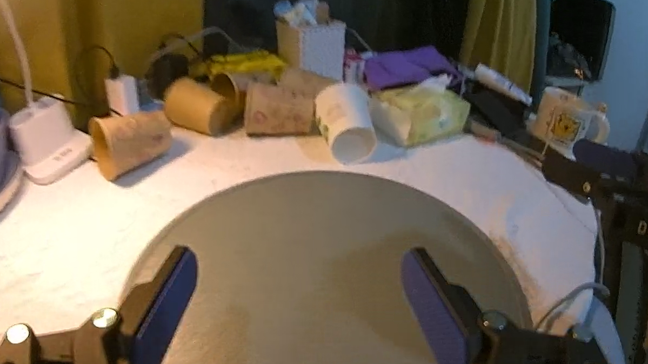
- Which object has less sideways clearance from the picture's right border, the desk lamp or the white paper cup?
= the white paper cup
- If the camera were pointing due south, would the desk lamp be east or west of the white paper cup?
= east
